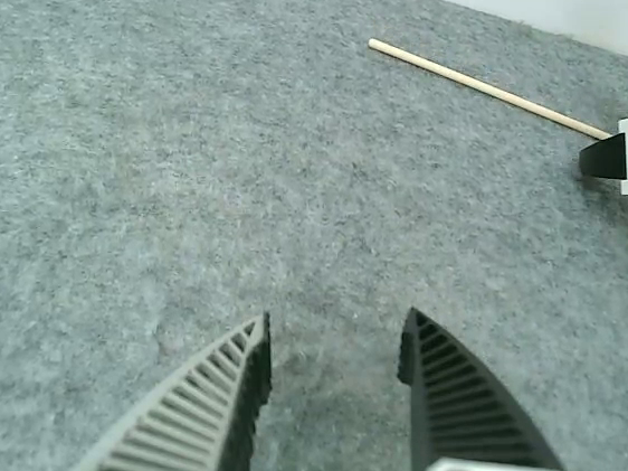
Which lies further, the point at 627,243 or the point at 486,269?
the point at 627,243

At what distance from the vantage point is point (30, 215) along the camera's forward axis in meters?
0.208

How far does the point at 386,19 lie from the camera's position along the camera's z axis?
377mm

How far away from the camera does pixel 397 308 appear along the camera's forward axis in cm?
22.8

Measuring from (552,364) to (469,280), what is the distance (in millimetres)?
52

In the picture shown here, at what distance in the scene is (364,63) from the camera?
33.8 centimetres

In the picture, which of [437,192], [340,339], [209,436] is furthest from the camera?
[437,192]

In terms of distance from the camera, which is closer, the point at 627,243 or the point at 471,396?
the point at 471,396

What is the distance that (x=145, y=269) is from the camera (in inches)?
8.16

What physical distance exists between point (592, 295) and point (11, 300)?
0.269 meters

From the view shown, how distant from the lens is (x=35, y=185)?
0.713 ft

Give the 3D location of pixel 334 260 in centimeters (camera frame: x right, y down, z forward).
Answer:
(1.0, 1.1, 23.5)

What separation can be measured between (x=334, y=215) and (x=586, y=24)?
0.327 meters

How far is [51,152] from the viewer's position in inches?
9.04

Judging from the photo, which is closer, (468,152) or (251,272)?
(251,272)

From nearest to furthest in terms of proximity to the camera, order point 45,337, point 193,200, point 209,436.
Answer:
point 209,436 < point 45,337 < point 193,200

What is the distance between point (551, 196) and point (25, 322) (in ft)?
0.919

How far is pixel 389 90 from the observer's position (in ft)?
1.072

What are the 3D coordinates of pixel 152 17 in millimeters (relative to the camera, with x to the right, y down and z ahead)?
(-97, -131, 308)

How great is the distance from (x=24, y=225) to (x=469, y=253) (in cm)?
20.6

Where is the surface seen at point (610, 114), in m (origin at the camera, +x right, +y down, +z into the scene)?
(0.219, -0.089, 0.377)

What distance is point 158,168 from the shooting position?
0.790ft

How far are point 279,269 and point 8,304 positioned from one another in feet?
0.346
